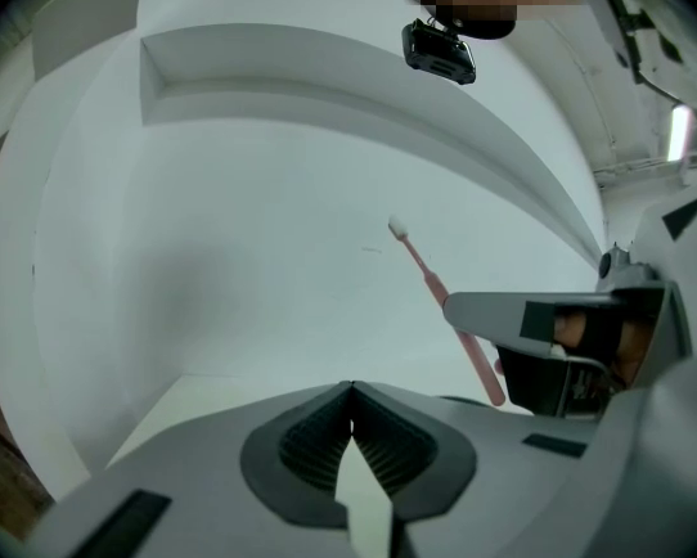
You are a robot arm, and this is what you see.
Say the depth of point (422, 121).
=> The camera is 475 mm from point (422, 121).
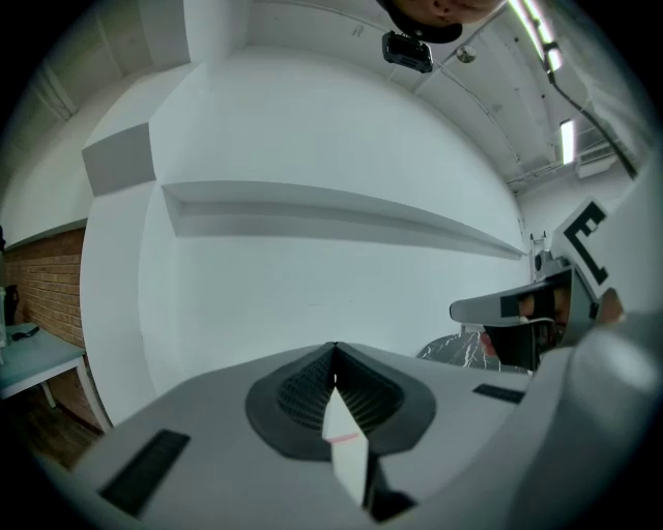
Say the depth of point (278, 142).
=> The camera is 464 mm from point (278, 142).
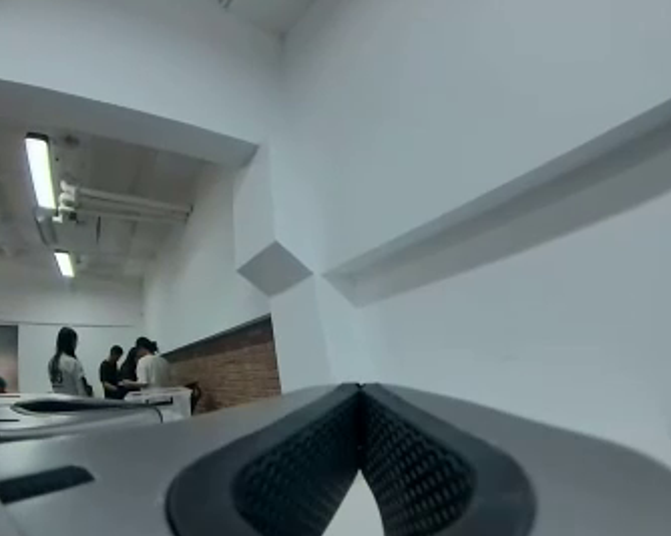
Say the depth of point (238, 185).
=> The camera is 1391 mm from point (238, 185).
